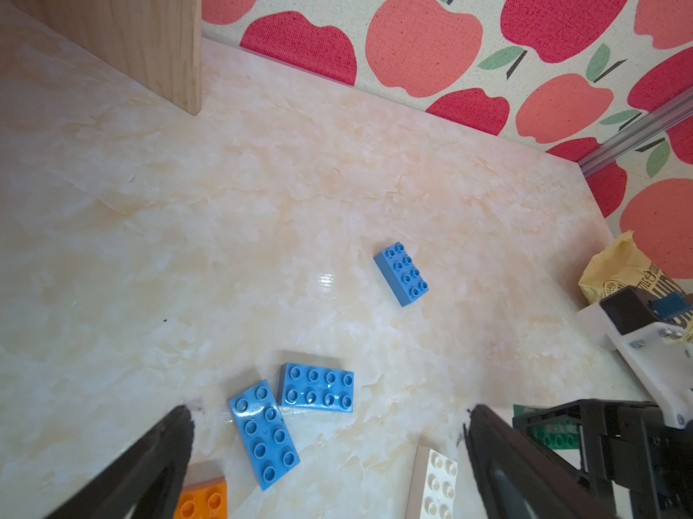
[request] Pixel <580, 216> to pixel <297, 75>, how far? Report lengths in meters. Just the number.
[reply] 0.592
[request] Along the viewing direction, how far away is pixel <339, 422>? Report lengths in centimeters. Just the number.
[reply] 26.6
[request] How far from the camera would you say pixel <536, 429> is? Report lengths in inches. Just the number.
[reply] 10.3
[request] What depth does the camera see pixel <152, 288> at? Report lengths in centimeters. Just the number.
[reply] 24.1
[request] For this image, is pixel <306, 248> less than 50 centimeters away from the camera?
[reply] yes
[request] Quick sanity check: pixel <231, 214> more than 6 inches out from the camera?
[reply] yes
